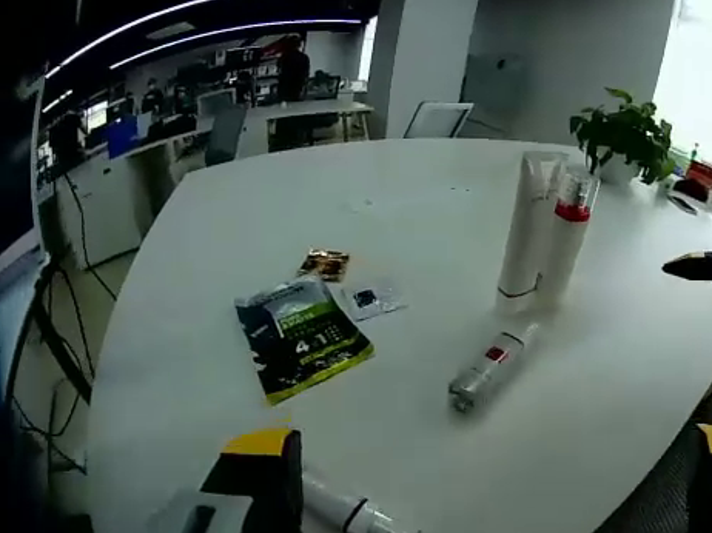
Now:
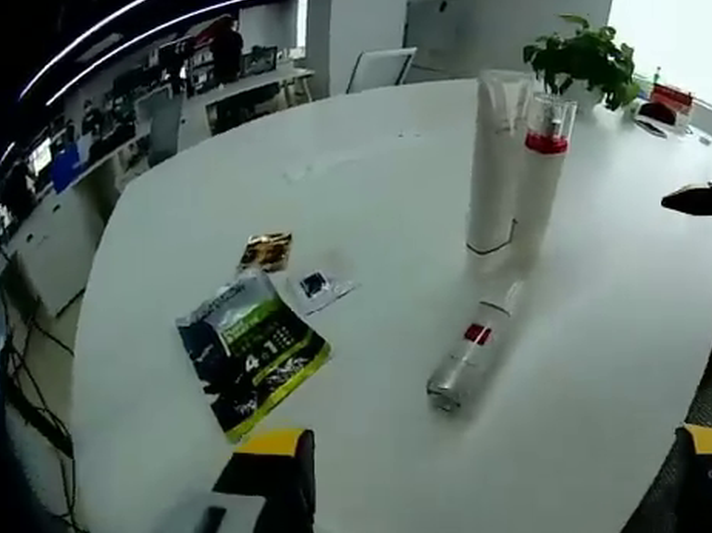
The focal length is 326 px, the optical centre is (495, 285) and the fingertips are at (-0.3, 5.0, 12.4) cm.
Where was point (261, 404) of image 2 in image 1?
[303, 380]
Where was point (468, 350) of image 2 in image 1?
[488, 366]
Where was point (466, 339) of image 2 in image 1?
[487, 357]
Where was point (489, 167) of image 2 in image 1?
[523, 228]
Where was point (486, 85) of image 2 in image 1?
[527, 160]
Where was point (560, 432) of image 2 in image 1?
[555, 441]
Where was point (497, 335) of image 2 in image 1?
[512, 358]
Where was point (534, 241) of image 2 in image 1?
[556, 292]
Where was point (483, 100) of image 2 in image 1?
[524, 172]
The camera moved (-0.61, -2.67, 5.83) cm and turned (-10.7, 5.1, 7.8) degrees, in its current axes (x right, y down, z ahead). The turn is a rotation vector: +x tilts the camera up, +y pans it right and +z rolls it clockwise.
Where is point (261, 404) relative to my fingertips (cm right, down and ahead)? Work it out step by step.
Same point in image 1: (303, 380)
Lens distortion: too large to triangulate
Estimated depth ≈ 18.5 cm
Right of the camera ≈ -17.5 cm
Down from the camera ≈ 8.9 cm
Offset = (right, down, depth) − fingertips = (-17.5, 8.9, 18.5) − (-0.3, 5.0, 12.4) = (-17.2, 3.9, 6.1) cm
Between the fingers? no
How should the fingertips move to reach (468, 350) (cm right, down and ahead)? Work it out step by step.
Same point in image 1: (488, 366)
Lens distortion: small
Without the rotation = (488, 366) rotated by (10.7, -5.1, -7.8) degrees = (466, 306)
Disparity in y = 306 − 350 = -44 px
Pixels from centre = 306 − 285 = 21 px
Depth = (focal length × move down − pixels from centre × move ahead) / disparity = (326 × (-2.67) − 21 × 5.83) / (-44) = (-870.42 − 122.43) / (-44) = -992.85 / (-44) = 22.6 cm
Right of the camera = (x − centre x) × depth / focal length = (468 − 495) × 22.6 / 326 = -1.9 cm
Down from the camera = (y − centre y) × depth / focal length = (350 − 285) × 22.6 / 326 = 4.5 cm
Offset = (right, down, depth) − fingertips = (-1.9, 4.5, 22.6) − (-0.3, 5.0, 12.4) = (-1.6, -0.5, 10.2) cm
Between the fingers? no
